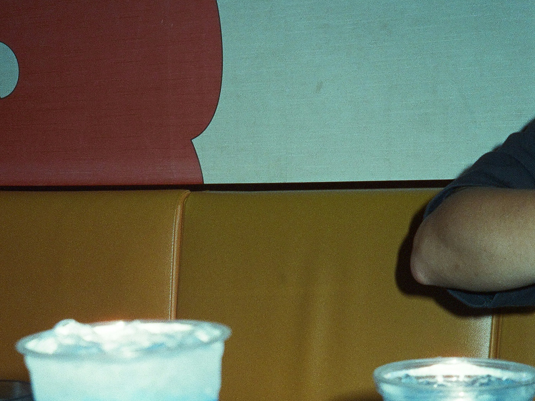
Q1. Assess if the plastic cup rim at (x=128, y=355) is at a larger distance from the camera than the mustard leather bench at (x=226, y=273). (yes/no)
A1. No

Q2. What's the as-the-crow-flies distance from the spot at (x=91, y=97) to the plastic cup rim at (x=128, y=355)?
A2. Approx. 1.26 m

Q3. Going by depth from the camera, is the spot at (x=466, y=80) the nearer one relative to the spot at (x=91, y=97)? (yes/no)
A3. Yes

